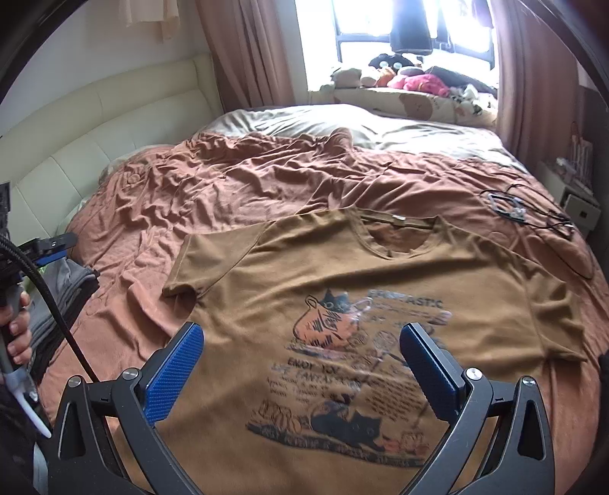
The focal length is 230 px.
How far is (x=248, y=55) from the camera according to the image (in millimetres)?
971

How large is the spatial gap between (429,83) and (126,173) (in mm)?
1556

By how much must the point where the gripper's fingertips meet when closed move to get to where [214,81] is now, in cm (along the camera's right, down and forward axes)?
(-54.1, -116.3, 102.1)

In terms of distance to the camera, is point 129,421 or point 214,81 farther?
point 214,81

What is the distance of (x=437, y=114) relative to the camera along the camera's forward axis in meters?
1.017

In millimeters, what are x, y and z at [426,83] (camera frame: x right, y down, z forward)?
(734, -1016, 972)

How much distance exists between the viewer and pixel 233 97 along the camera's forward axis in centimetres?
121.1

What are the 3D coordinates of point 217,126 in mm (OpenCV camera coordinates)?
(-380, -614, 948)

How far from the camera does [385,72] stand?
43.11 inches

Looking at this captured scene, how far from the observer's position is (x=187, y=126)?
3.537ft

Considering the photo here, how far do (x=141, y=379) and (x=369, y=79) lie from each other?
5.014ft

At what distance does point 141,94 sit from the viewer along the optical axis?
788 mm

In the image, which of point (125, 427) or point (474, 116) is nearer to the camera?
point (125, 427)

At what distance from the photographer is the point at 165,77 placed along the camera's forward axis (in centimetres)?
88.7

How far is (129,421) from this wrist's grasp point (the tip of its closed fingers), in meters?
0.099

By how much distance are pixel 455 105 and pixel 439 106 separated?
4.25 inches

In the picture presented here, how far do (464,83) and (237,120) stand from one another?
1.423 m

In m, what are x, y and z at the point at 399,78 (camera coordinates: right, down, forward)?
(0.616, -1.116, 1.076)

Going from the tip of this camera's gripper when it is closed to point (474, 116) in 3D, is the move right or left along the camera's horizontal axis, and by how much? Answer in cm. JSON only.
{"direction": "right", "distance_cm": 101.1}

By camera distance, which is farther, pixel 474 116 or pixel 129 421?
pixel 474 116

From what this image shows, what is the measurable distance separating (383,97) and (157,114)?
3.988 ft

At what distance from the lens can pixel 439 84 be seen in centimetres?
95.0

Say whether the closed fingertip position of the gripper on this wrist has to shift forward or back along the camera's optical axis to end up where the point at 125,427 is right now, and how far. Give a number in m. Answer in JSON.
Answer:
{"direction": "back", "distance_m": 0.086}

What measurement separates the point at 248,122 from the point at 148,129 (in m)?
0.503

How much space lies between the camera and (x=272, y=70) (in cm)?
101.6
